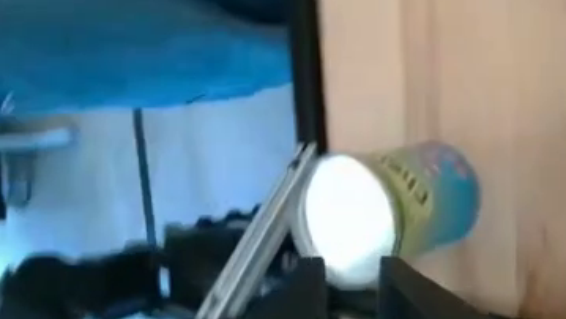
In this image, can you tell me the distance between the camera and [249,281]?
34.8 cm

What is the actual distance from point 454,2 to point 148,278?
0.41 m

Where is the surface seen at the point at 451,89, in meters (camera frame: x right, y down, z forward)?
(0.104, -0.043, 0.309)

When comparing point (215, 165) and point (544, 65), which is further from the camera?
point (215, 165)

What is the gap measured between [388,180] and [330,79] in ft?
0.49

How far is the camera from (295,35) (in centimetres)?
38.9

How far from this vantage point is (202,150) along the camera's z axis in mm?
1602

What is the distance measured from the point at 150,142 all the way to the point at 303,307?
1806 millimetres

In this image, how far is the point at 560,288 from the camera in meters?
0.27

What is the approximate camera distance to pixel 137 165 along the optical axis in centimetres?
186.9

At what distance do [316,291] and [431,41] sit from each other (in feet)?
0.87

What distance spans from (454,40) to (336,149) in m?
0.12

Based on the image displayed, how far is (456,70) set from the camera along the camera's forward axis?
1.002ft

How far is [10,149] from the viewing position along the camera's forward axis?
247.4 cm

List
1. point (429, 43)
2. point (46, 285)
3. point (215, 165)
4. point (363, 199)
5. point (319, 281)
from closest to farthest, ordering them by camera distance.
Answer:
point (319, 281) < point (363, 199) < point (429, 43) < point (46, 285) < point (215, 165)

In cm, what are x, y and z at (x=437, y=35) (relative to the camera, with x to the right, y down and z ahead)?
(9.5, -7.6, 31.2)

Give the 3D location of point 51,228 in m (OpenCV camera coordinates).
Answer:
(-1.130, 0.339, 2.517)

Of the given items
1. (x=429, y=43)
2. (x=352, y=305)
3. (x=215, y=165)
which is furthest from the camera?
(x=215, y=165)

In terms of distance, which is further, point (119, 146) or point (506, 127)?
point (119, 146)

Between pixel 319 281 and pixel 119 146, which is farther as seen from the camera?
pixel 119 146

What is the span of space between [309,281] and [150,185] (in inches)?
71.84

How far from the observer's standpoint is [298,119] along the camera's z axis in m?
0.40

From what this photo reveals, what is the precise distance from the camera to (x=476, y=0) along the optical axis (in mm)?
292
